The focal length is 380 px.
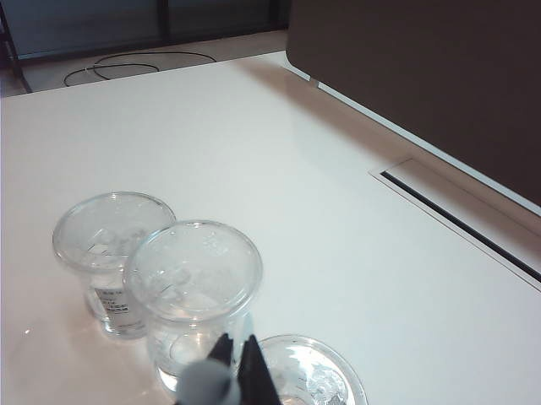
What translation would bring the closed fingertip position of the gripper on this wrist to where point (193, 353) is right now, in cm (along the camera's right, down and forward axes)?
(-4.9, 7.0, 17.5)

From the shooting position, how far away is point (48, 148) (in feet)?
1.967

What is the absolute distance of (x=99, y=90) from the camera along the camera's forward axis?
0.762 meters

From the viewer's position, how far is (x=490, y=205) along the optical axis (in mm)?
610

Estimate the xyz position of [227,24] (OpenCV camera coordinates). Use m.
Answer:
(-0.378, -1.415, 3.076)

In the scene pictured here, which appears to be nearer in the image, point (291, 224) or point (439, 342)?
point (439, 342)

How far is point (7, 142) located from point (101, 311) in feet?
1.344

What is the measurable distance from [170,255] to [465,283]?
0.377 meters

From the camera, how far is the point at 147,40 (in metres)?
2.759

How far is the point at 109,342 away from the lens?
37.3 cm

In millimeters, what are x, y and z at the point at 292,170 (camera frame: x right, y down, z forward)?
(27, -51, 628)

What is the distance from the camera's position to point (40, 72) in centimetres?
239.5

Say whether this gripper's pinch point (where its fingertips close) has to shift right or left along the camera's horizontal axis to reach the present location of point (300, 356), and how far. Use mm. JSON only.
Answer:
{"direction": "right", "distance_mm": 27}

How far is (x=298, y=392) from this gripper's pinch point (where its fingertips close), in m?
0.186

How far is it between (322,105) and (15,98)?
0.589m

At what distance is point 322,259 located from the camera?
0.485 m

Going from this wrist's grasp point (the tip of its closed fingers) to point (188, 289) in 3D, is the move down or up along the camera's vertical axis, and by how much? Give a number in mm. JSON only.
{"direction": "down", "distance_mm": 22}

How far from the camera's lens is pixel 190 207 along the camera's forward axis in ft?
1.745

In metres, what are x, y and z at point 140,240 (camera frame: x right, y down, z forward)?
(-0.109, 0.031, 0.311)

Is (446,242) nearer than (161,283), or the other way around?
(161,283)

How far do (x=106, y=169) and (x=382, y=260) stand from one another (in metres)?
0.417

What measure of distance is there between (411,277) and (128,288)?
34.8 cm

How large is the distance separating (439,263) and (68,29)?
2.748 m

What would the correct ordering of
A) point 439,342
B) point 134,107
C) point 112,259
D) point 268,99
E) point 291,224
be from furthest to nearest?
point 268,99 > point 134,107 > point 291,224 > point 439,342 > point 112,259

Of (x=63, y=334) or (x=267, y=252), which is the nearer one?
(x=63, y=334)

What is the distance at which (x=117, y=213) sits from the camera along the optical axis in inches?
13.29

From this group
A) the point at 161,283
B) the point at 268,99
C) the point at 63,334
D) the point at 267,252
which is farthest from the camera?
the point at 268,99
